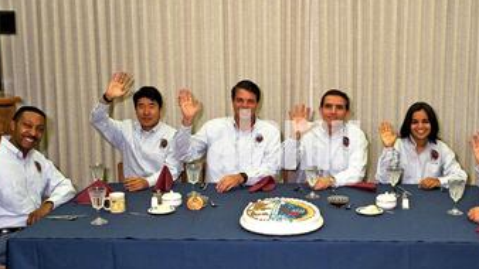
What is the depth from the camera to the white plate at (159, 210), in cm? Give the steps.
Edge pixels: (147, 211), (176, 209)
Physical size across the view: about 12.4 cm
Size in the image = sqrt((176 - 147)^2 + (211 - 209)^2) = 29 px
Focal length: about 590 px
Depth = focal length * physical size / size in the image = 590 * 12.4 / 29 = 252.3 cm
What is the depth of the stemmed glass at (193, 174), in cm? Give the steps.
Edge pixels: (194, 162), (194, 185)
Physical size across the view: about 11.0 cm
Size in the image = 185 - 162 = 23 px
Depth = focal length * physical size / size in the image = 590 * 11.0 / 23 = 282.2 cm
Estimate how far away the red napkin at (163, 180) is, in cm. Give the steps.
Edge pixels: (167, 166), (157, 191)
Physical size across the view: about 13.2 cm
Size in the image = sqrt((167 - 157)^2 + (191 - 166)^2) = 27 px
Depth = focal length * physical size / size in the image = 590 * 13.2 / 27 = 288.4 cm
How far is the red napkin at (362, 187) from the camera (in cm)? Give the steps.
Edge pixels: (347, 186), (376, 190)
Physical size across the view: about 14.8 cm
Size in the image = sqrt((376 - 347)^2 + (190 - 186)^2) = 29 px
Depth = focal length * physical size / size in the image = 590 * 14.8 / 29 = 301.1 cm
